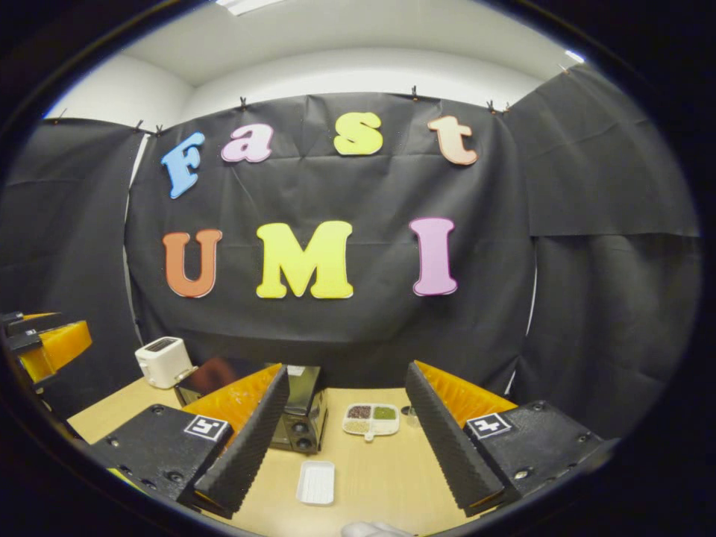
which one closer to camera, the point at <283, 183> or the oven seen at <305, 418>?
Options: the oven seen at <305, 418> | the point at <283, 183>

the oven seen at <305, 418>

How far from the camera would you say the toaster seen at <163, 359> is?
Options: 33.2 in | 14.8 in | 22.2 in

22.2 in

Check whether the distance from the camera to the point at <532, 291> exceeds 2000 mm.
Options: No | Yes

No

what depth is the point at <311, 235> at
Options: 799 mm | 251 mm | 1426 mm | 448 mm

799 mm

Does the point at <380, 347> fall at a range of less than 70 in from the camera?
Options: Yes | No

Yes

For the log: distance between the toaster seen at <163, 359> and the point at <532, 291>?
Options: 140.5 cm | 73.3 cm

140.5 cm

